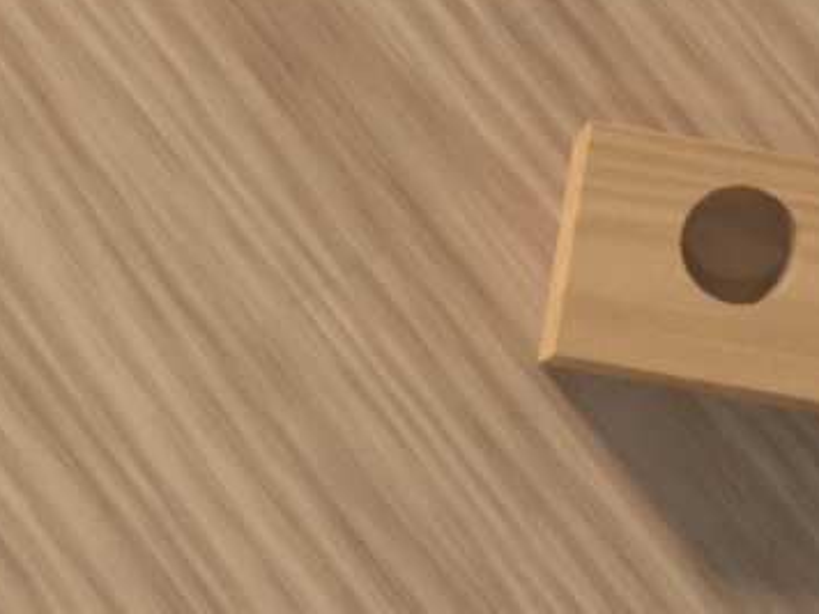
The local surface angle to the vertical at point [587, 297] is 90°.
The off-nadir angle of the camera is 5°.
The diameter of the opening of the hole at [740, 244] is 2 cm.
